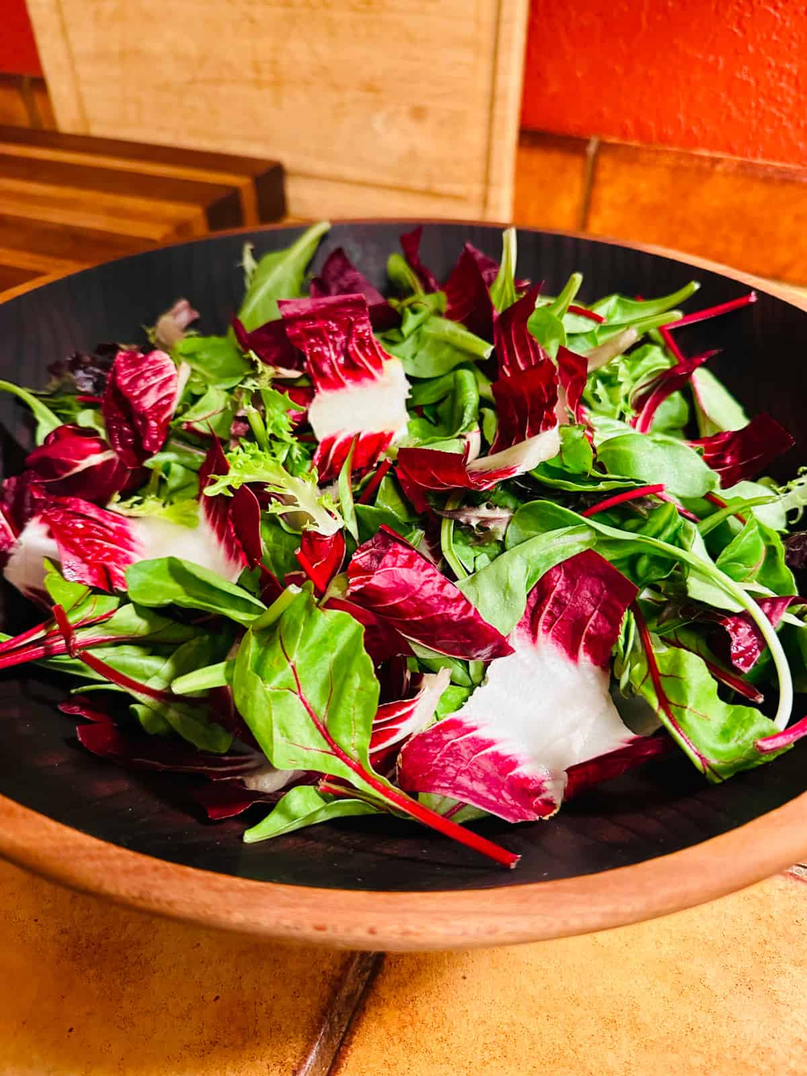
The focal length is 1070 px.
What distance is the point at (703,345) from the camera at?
452 millimetres.

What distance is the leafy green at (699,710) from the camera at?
308 millimetres.

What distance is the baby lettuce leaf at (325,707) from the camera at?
300 millimetres.

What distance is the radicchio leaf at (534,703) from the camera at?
322 millimetres.

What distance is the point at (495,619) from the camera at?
322 millimetres.

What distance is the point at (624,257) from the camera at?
469 millimetres.

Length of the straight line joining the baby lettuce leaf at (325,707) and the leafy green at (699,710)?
107 millimetres.

